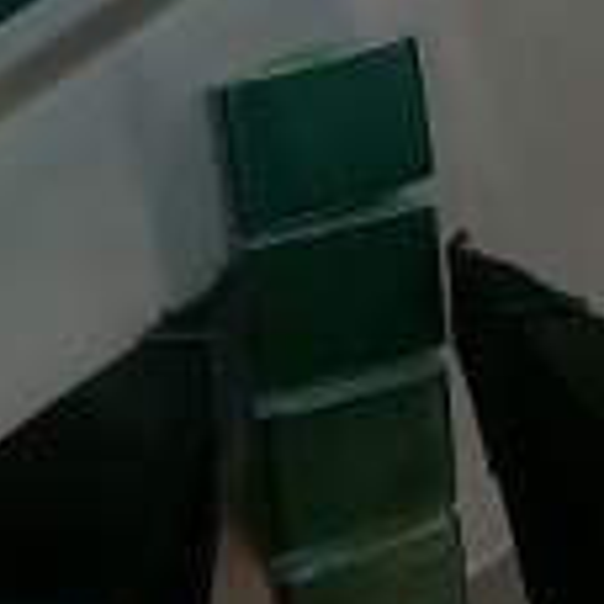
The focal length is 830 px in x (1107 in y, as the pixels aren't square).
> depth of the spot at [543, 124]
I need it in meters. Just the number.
0.191
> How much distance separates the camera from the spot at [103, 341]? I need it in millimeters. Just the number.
179
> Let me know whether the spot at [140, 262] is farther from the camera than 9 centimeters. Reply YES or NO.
YES
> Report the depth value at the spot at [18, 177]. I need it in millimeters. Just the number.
170
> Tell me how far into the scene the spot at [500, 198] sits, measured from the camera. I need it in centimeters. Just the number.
19.2
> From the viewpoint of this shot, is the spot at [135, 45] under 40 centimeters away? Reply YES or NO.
YES
